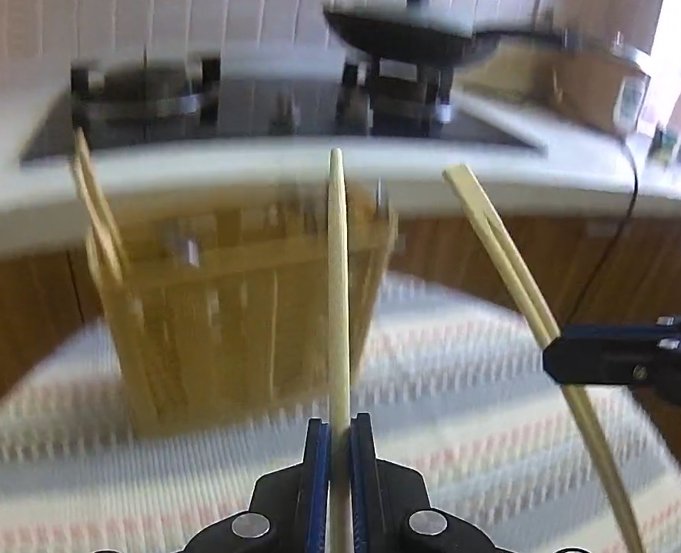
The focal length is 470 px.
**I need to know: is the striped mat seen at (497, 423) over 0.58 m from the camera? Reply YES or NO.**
NO

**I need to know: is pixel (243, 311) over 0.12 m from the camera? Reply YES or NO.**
YES

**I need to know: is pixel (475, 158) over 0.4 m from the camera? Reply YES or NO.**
YES

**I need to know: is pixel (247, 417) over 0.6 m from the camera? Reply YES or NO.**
NO

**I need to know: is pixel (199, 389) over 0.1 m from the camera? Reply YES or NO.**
YES

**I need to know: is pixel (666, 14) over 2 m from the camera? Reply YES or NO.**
NO

